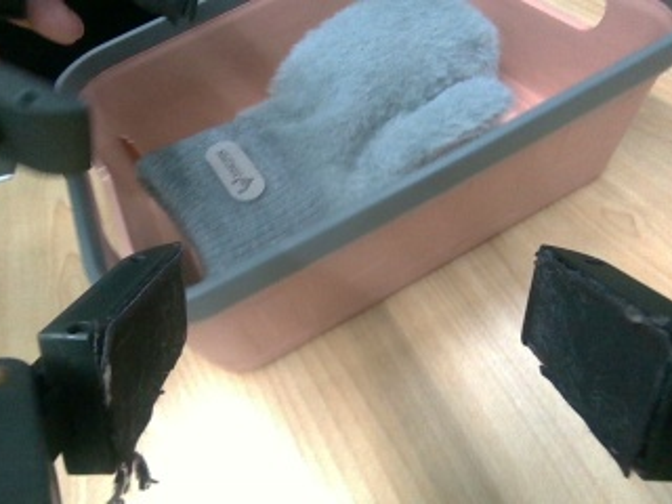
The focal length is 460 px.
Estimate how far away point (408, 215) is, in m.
0.177
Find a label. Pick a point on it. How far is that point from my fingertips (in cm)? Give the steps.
Where the fingertips would meet: pixel (345, 286), depth: about 11.2 cm
Label: pixel (234, 169), depth: about 20.2 cm
Ahead = object depth - fingertip depth = 20.2 - 11.2 = 9.0 cm
Right of the fingertips: about -4.2 cm
Down from the fingertips: about -4.6 cm
Distance = sqrt(ahead^2 + right^2 + down^2) = sqrt(9.0^2 + (-4.2)^2 + (-4.6)^2) = 10.9 cm
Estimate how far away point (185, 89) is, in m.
0.286
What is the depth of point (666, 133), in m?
0.252
